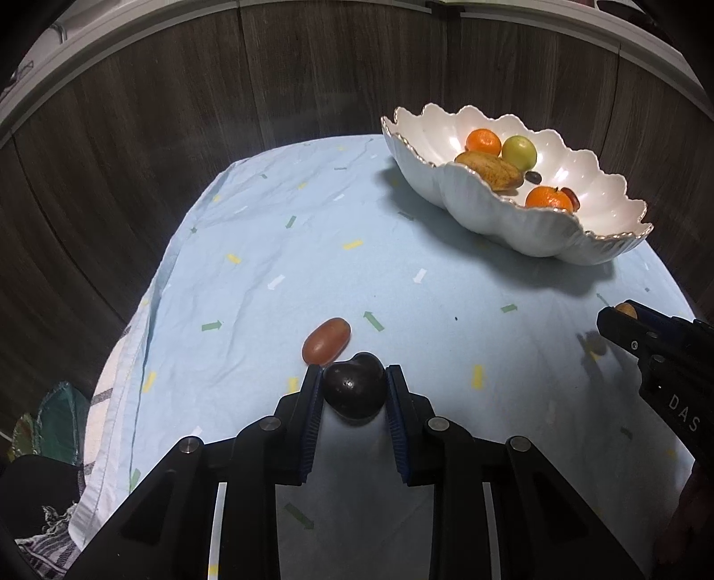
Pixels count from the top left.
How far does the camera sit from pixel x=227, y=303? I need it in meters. The depth is 0.170 meters.
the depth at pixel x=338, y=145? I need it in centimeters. 34.4 centimeters from the camera.
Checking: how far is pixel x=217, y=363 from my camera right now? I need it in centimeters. I'd estimate 14.2 centimeters.
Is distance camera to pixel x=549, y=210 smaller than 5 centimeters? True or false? False
